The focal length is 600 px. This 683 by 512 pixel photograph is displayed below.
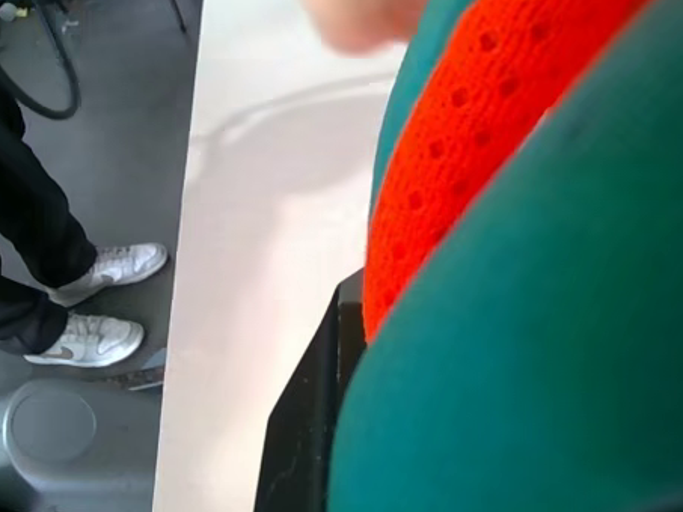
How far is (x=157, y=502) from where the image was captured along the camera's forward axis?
0.810 ft

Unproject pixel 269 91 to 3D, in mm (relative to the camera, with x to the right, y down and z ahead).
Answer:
(-50, -114, 408)

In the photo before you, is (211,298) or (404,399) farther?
(211,298)

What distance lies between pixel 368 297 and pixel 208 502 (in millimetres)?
208

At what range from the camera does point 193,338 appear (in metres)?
0.29

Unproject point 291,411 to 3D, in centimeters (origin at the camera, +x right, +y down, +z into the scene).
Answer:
(-0.6, 1.8, 7.1)

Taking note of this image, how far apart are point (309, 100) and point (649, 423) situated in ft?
1.20

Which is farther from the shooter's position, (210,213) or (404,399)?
(210,213)

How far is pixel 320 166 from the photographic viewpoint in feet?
1.16

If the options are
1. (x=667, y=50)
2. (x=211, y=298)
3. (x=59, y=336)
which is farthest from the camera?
(x=59, y=336)

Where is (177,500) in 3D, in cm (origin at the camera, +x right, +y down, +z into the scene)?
(-6.7, 9.9, 24.7)

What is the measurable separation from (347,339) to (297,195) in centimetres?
27.2

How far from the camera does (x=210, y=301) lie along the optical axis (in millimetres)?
305

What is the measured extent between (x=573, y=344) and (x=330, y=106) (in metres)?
0.35

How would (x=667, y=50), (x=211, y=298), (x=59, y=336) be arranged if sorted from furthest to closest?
(x=59, y=336) > (x=211, y=298) > (x=667, y=50)

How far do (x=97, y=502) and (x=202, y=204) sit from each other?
0.20 meters

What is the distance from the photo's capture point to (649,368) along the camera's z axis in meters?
0.05

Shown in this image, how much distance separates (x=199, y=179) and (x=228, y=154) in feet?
0.08

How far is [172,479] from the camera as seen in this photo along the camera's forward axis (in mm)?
253

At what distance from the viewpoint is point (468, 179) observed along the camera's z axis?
0.06 meters

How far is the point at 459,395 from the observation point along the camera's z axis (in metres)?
0.06

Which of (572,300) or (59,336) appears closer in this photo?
(572,300)

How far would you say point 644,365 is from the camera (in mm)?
51
